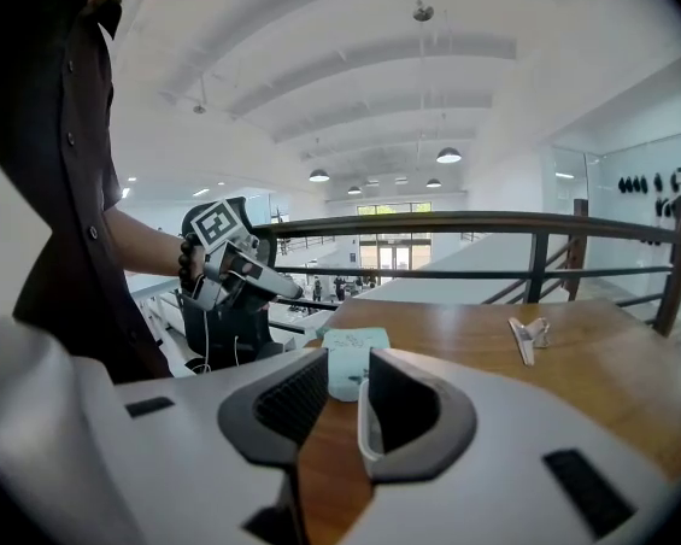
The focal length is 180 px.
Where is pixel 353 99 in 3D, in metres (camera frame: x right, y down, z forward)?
(0.238, -3.571, 2.796)

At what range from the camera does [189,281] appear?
234 millimetres

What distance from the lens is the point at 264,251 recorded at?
0.715 metres

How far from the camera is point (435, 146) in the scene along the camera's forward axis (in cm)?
416.4

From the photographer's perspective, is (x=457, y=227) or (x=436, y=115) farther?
(x=436, y=115)

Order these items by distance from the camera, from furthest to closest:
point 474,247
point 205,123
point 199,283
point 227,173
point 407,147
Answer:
1. point 407,147
2. point 227,173
3. point 205,123
4. point 474,247
5. point 199,283

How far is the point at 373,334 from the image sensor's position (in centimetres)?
39.4

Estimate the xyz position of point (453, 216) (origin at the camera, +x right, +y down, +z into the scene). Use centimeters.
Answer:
(40.2, -19.4, 55.4)

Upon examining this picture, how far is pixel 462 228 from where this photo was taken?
0.561 meters

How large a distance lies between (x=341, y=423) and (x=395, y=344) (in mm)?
208

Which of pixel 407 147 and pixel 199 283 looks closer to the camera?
pixel 199 283

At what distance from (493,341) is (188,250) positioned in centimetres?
60.0

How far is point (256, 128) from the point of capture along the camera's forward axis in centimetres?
353.3

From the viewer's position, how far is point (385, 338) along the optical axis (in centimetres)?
37.8

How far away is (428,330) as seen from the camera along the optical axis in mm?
405

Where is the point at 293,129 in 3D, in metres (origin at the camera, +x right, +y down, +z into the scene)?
(-1.262, -3.660, 3.806)

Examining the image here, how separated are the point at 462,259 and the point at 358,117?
3.959 meters

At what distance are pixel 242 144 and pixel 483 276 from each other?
5294 millimetres

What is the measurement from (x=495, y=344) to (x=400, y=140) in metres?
5.606

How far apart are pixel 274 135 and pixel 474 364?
5.680m

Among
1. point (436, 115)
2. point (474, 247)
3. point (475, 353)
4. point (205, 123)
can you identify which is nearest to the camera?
point (475, 353)

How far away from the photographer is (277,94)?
7.957ft

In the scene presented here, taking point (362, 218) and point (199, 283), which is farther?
point (362, 218)
